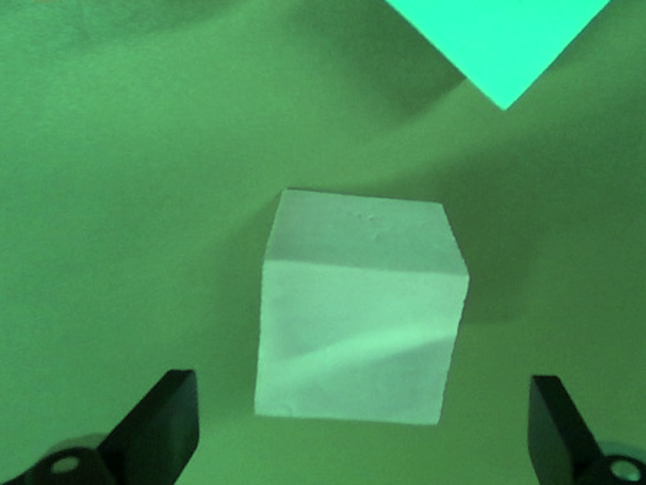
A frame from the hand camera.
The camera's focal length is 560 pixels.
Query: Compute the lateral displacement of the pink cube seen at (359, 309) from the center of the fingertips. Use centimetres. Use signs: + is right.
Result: -0.2
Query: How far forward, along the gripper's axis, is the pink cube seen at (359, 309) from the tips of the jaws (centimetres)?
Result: 1.3
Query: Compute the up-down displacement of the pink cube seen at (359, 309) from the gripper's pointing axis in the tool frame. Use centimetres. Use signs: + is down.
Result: -2.4
